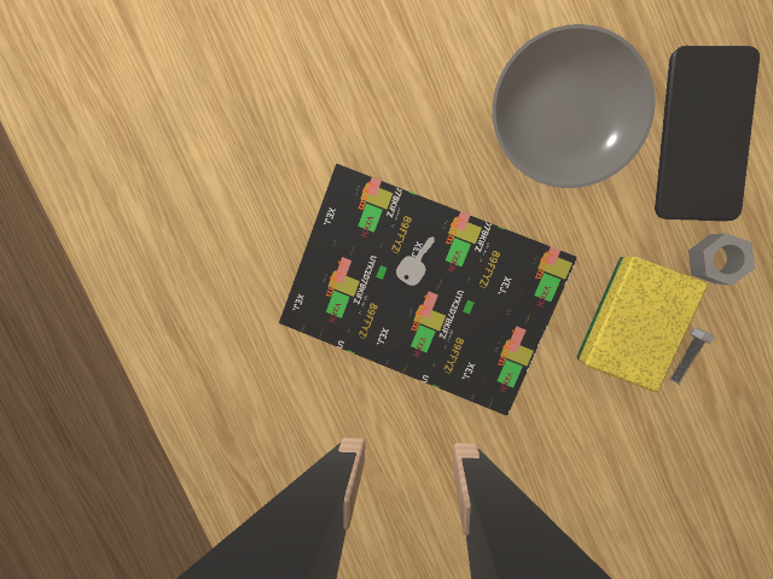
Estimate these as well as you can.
Compared with the fingertips, the bolt sits off to the side by 24.4 centimeters right.
In this image, the phone sits on the gripper's right.
The TCP, moving up or down in the tool frame to center on the phone, needs to go 14.1 centimeters up.
With respect to the gripper tips, the lateral displacement of the nut is 27.5 centimeters right.
Given the bowl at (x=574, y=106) and the key, the closer one to the gripper is the key.
The jaws are nearer to one of the book and the sponge, namely the book.
The in-plane displacement between the gripper axis and point (x=221, y=274) amounts to 18.9 centimeters left and 1.7 centimeters up.
The distance between the lens and the phone is 33.3 centimeters.
